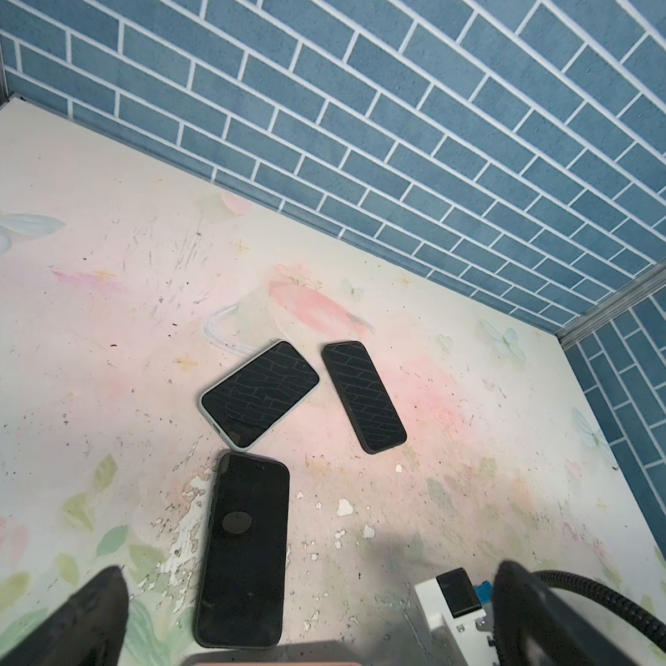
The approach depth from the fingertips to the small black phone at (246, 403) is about eleven inches.
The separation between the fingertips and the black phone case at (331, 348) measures seventeen inches.
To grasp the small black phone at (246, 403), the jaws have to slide left.
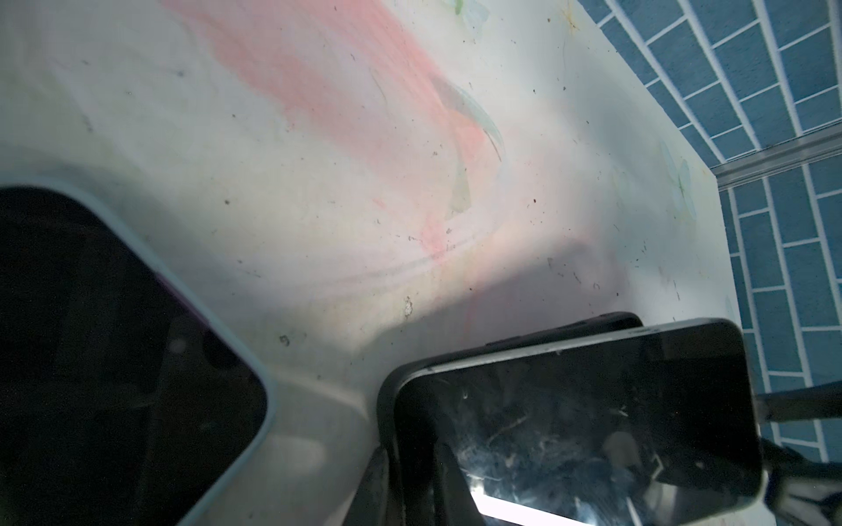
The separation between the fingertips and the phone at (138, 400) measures three inches.
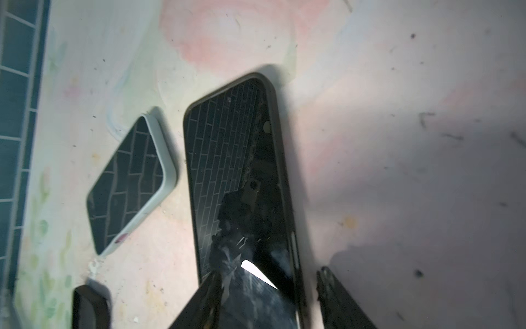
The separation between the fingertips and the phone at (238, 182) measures two inches.
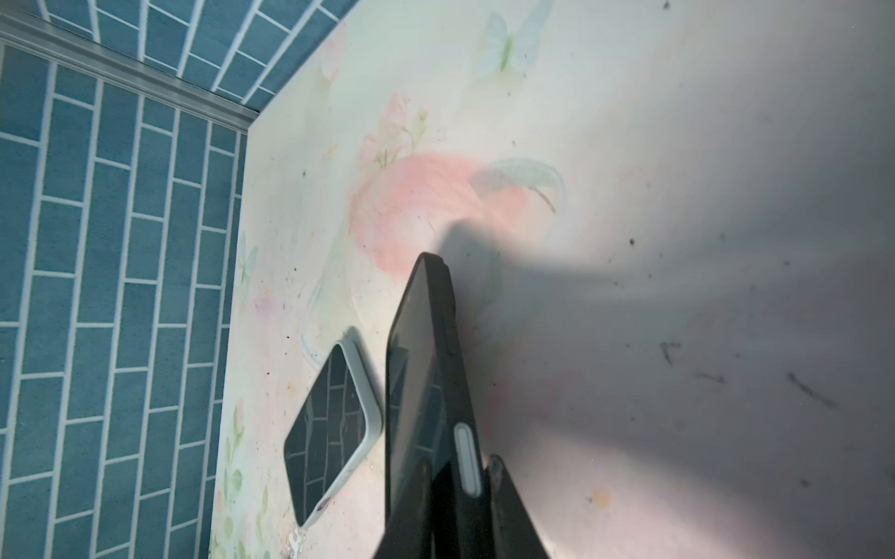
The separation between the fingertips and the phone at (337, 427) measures six inches.
